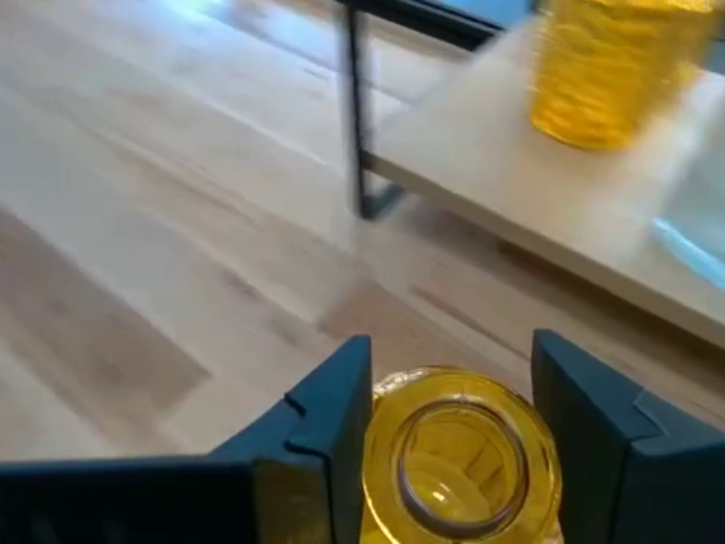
A string stretched from the spot at pixel (304, 192) to the spot at pixel (109, 94) would measure 17.5 centimetres.
The depth at the spot at pixel (559, 284) is 24.3 centimetres.
Depth comparison of the spot at pixel (330, 380) and the spot at pixel (109, 94): the farther is the spot at pixel (109, 94).
In camera coordinates, the spot at pixel (304, 192) has a depth of 28.8 centimetres.
The range from the camera to the spot at pixel (715, 195) is 17.5 centimetres.
In camera coordinates, the spot at pixel (425, 251) has a depth of 25.8 centimetres.
The depth at the spot at pixel (178, 139) is 32.1 centimetres.
